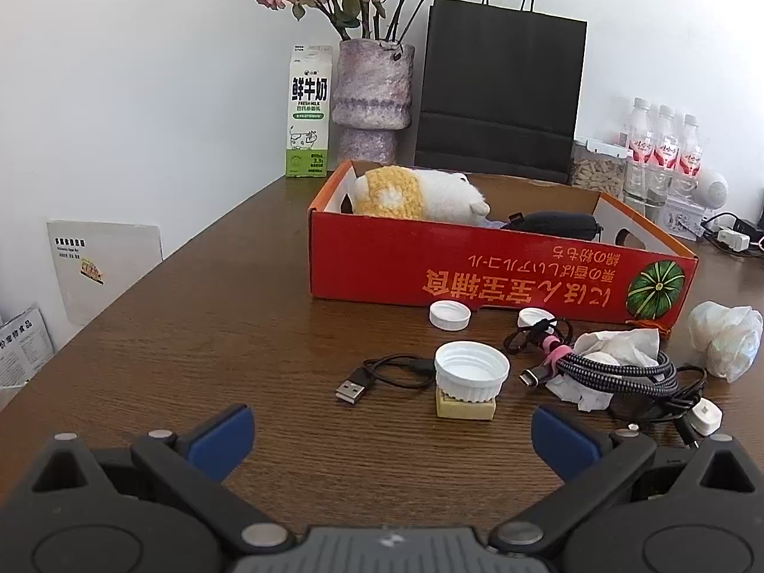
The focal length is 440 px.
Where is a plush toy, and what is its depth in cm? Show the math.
Pixel: (385, 192)
Opposite edges: (351, 187), (484, 201)
Size in pixels = √((484 - 351)² + (201 - 187)²) = 134 px
Actual size ≈ 11.9 cm
Depth = focal length × actual size / size in pixels = 440 × 11.9 / 134 = 39.1 cm
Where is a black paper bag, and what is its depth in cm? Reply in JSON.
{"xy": [502, 79], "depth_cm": 61.5}
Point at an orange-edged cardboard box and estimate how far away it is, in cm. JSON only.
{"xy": [385, 260], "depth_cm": 31.9}
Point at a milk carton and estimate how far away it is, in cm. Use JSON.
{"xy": [311, 65], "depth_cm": 64.3}
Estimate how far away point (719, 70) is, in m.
0.615
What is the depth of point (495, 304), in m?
0.336
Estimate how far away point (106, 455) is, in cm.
8.1
